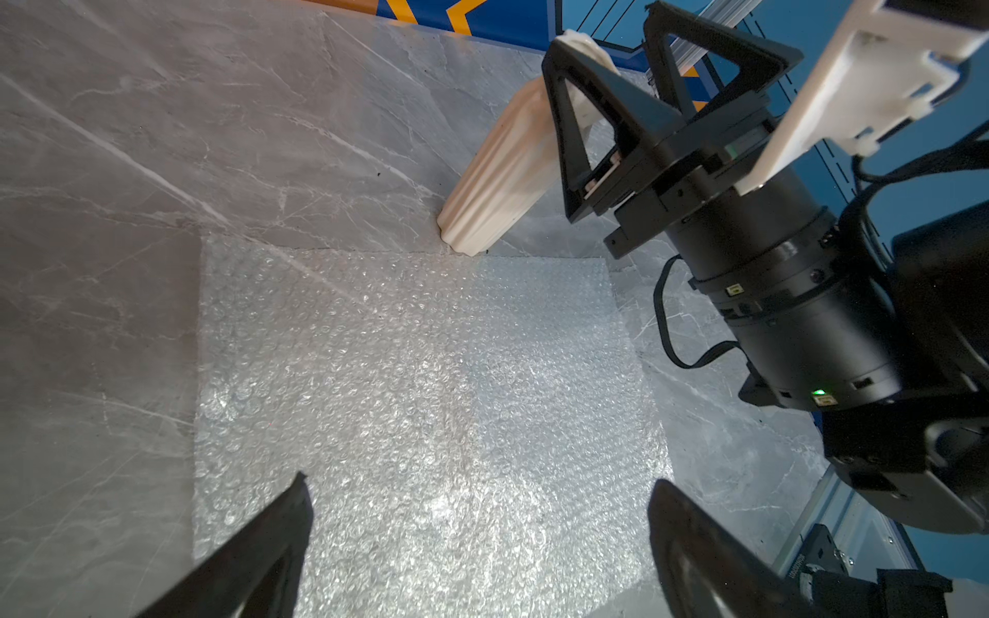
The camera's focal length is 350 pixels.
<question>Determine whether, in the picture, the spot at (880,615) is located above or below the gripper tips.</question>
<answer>below</answer>
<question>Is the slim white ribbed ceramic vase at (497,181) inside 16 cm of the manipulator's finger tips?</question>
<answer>no</answer>
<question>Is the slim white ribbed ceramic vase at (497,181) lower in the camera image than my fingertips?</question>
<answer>no</answer>
